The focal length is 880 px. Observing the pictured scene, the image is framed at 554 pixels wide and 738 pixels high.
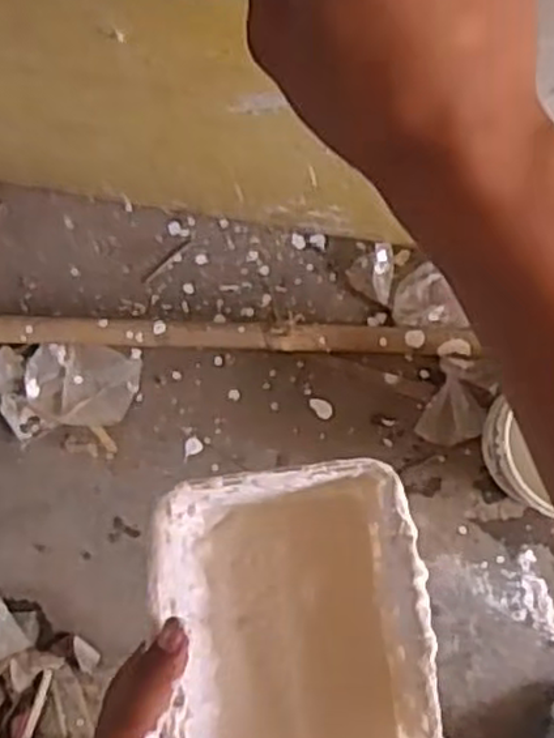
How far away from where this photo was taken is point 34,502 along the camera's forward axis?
115.7cm

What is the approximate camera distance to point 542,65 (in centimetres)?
57.7

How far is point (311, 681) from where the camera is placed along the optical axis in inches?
17.09

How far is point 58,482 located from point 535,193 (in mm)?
990

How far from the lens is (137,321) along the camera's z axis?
44.09 inches

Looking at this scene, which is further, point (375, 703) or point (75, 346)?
point (75, 346)

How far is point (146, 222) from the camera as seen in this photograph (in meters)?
1.181

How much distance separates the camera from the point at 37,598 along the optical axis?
1144 mm

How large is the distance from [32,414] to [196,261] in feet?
0.974

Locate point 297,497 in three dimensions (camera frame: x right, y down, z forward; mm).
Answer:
(11, 67, 458)

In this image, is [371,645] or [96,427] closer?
[371,645]

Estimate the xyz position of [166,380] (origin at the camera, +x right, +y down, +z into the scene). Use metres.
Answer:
(-0.146, 0.016, 1.163)

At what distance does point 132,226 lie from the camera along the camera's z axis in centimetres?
118.0

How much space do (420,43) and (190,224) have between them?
0.950 meters

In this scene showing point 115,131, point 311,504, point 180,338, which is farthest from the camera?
point 180,338

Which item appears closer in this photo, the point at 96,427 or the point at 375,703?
the point at 375,703

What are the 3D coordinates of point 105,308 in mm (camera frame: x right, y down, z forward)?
(-228, -79, 1179)

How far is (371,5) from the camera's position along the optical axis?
24.7 centimetres

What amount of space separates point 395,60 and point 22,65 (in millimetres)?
607

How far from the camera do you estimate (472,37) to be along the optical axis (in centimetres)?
25.4

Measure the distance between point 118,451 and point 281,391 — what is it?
23.2cm

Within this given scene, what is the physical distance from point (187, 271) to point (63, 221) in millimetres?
180

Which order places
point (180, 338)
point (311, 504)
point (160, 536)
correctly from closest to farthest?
point (160, 536), point (311, 504), point (180, 338)
